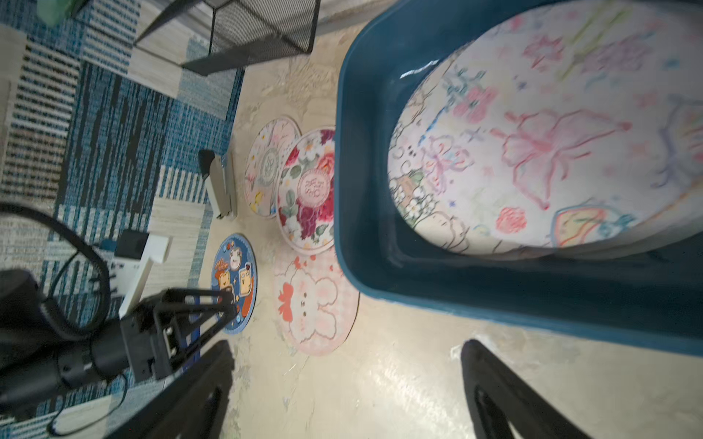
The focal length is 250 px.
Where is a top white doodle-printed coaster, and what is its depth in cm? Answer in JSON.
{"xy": [547, 139], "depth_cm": 17.4}
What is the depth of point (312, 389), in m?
0.338
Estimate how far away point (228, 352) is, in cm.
9.3
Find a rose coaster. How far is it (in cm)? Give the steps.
Position in the image: (306, 182)
Edges: (304, 254), (306, 133)
Span in pixels = sqrt((306 - 304)**2 + (254 - 133)**2) = 121 px
Physical span ~ 18.2 cm
Depth = focal length * physical span / span in pixels = 250 * 18.2 / 121 = 37.6 cm
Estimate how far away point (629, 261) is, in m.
0.164
